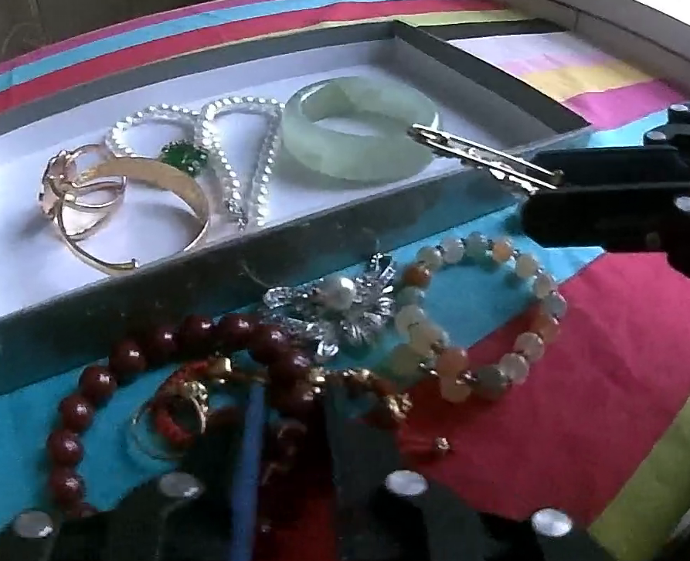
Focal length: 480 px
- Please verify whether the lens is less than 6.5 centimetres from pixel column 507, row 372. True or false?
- false
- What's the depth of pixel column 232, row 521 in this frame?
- Maybe 7.0 centimetres.
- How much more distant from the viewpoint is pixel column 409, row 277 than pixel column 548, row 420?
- Pixel column 409, row 277 is 3.3 centimetres farther back.
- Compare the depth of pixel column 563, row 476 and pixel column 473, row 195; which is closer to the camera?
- Pixel column 563, row 476 is nearer the lens.
